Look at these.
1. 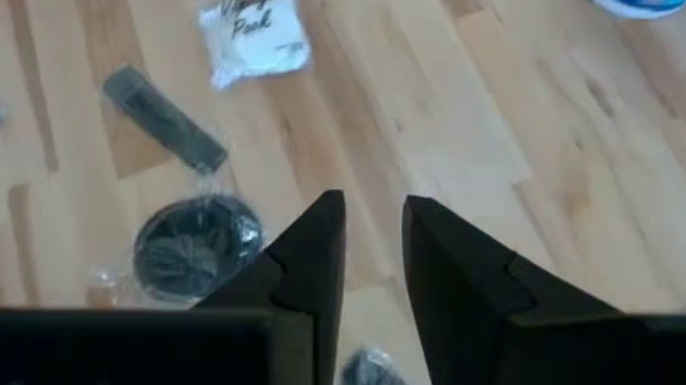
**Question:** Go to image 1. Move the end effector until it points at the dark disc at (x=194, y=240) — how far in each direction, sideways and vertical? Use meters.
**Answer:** Translate 0.111 m to the left and 0.154 m down.

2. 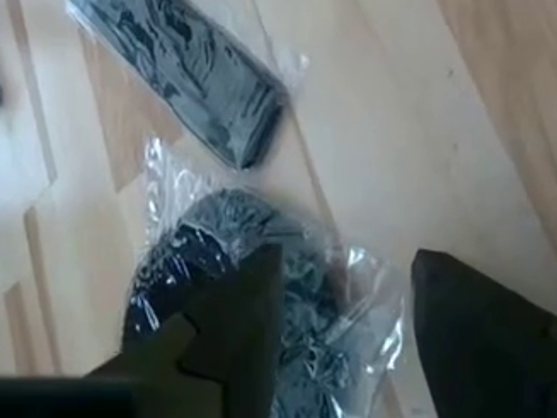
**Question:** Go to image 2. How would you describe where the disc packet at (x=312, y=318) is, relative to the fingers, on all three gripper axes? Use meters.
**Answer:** The fingertips need to go 0.007 m to the left, 0.006 m down and 0.010 m back.

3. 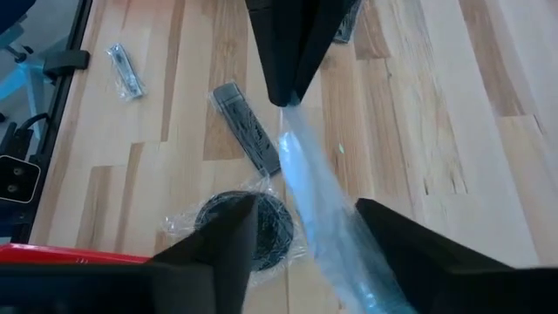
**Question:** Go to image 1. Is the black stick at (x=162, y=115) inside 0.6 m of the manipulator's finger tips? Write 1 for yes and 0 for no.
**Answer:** 1

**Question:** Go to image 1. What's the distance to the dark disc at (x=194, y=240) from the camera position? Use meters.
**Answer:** Around 0.368 m.

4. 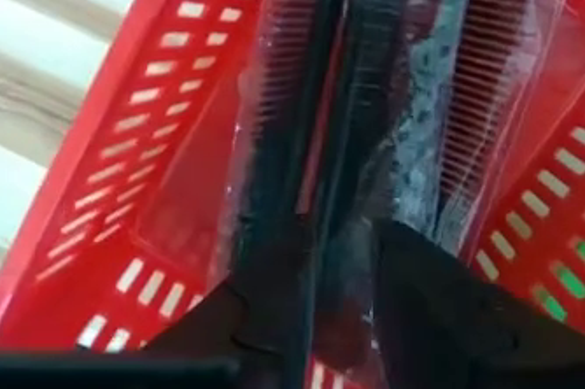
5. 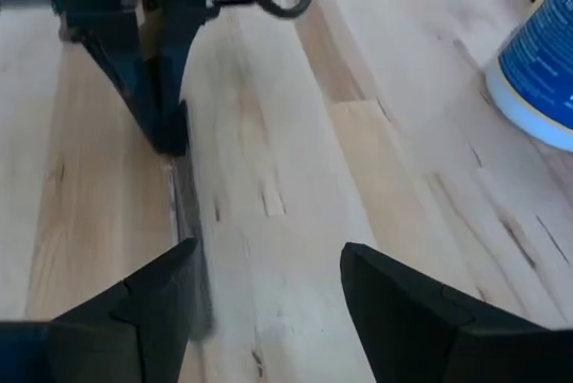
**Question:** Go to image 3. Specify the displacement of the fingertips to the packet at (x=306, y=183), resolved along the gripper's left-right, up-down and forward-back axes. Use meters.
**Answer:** The move is 0.001 m to the left, 0.011 m up and 0.002 m back.

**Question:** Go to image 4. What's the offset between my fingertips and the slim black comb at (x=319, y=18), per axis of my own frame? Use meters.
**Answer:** Approximately 0.004 m to the left, 0.037 m up and 0.030 m forward.

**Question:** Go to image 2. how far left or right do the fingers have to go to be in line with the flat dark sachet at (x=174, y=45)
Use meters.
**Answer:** Probably 0.039 m to the left.

